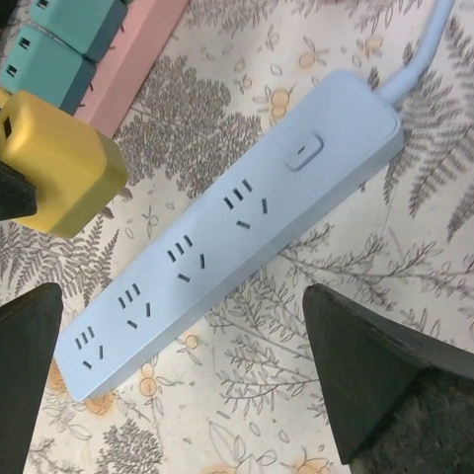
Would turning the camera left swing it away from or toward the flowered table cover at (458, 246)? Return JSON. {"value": "away from"}
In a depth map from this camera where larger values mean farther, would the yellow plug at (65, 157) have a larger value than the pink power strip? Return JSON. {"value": "no"}
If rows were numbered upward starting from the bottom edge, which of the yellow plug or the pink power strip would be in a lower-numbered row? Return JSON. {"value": "the yellow plug"}
